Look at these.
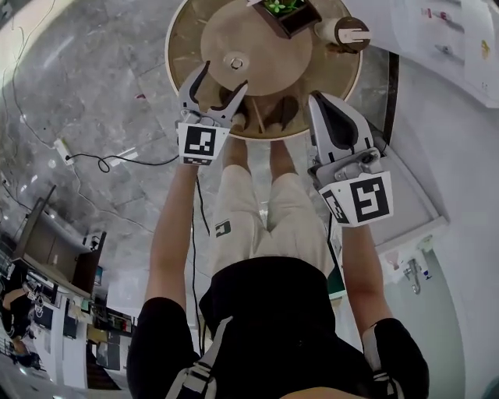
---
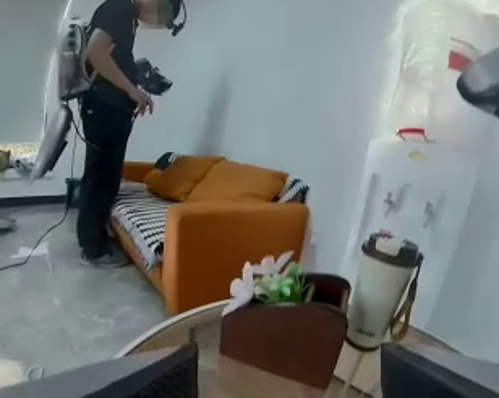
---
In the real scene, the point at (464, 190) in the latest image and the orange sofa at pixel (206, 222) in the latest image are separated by 75.4 centimeters, point to point.
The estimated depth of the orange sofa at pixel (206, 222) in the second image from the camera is 80.4 centimeters.
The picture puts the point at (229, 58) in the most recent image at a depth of 169.5 centimeters.
